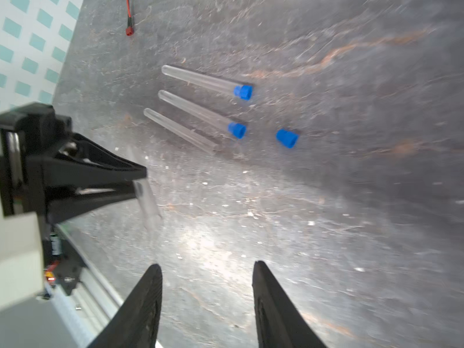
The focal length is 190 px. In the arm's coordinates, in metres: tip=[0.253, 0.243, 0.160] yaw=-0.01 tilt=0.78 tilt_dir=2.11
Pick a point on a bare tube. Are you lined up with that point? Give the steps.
Bare tube: pixel (177, 128)
Spot straight below the gripper: (265, 238)
Gap right in the picture ≈ -0.123 m
Gap up in the picture ≈ 0.144 m
Picture right, in the arm's axes = (cos(yaw), sin(yaw)) = (cos(-0.01), sin(-0.01)) = (1.000, -0.010)
Picture up, in the arm's axes = (-sin(yaw), cos(yaw)) = (0.010, 1.000)
Move = gap right * picture right + gap up * picture up = -0.123 * (1.000, -0.010) + 0.144 * (0.010, 1.000) = (-0.122, 0.145) m
Goal = tip + move = (0.253, 0.243) + (-0.122, 0.145) = (0.131, 0.388) m
Distance to move = sqrt((-0.122)^2 + 0.145^2) = 0.189 m
Lined up (within 0.02 m)? 0.189 >= 0.02, so no
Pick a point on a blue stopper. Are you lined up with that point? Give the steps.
Blue stopper: pixel (285, 137)
Spot straight below the gripper: (265, 238)
Gap right in the picture ≈ 0.029 m
Gap up in the picture ≈ 0.105 m
Picture right, in the arm's axes = (cos(yaw), sin(yaw)) = (cos(-0.01), sin(-0.01)) = (1.000, -0.010)
Picture up, in the arm's axes = (-sin(yaw), cos(yaw)) = (0.010, 1.000)
Move = gap right * picture right + gap up * picture up = 0.029 * (1.000, -0.010) + 0.105 * (0.010, 1.000) = (0.030, 0.105) m
Goal = tip + move = (0.253, 0.243) + (0.030, 0.105) = (0.283, 0.348) m
Distance to move = sqrt(0.030^2 + 0.105^2) = 0.109 m
Lined up (within 0.02 m)? 0.109 >= 0.02, so no
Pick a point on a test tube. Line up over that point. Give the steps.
Test tube: pixel (227, 87)
Spot straight below the gripper: (265, 238)
Gap right in the picture ≈ -0.040 m
Gap up in the picture ≈ 0.184 m
Picture right, in the arm's axes = (cos(yaw), sin(yaw)) = (cos(-0.01), sin(-0.01)) = (1.000, -0.010)
Picture up, in the arm's axes = (-sin(yaw), cos(yaw)) = (0.010, 1.000)
Move = gap right * picture right + gap up * picture up = -0.040 * (1.000, -0.010) + 0.184 * (0.010, 1.000) = (-0.038, 0.184) m
Goal = tip + move = (0.253, 0.243) + (-0.038, 0.184) = (0.215, 0.427) m
Distance to move = sqrt((-0.038)^2 + 0.184^2) = 0.188 m
Lined up to begin with (within 0.02 m)? 0.188 >= 0.02, so no
